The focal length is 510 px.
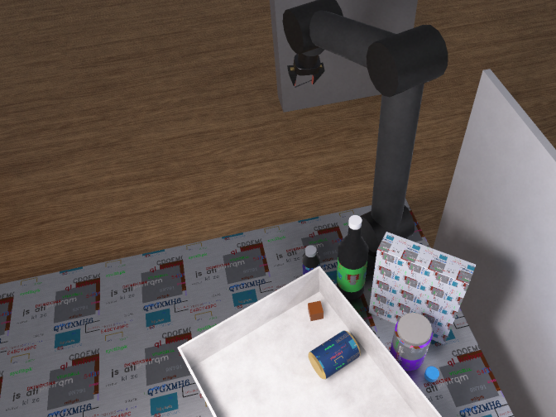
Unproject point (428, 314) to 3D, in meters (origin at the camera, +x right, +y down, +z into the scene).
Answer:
(0.362, 0.256, 1.220)

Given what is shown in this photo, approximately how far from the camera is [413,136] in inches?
44.29

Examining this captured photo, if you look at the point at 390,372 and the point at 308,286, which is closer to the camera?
the point at 390,372

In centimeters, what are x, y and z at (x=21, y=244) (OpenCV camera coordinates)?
(-121.7, 17.1, 250.3)

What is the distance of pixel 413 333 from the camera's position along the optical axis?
114.8 cm

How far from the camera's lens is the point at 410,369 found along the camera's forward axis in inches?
48.60

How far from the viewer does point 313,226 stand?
1555mm

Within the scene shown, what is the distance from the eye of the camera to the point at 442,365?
49.21 inches

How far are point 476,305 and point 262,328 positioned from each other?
724 mm

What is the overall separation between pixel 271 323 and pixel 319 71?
0.72 meters

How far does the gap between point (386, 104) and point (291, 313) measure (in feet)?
2.02

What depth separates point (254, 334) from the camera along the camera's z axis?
1.34 m

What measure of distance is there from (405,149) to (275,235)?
541 mm

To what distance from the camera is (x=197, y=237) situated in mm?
2455

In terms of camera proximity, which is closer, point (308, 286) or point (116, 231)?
point (308, 286)

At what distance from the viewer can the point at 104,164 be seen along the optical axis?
9.241 feet

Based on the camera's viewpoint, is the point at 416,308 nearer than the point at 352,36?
No
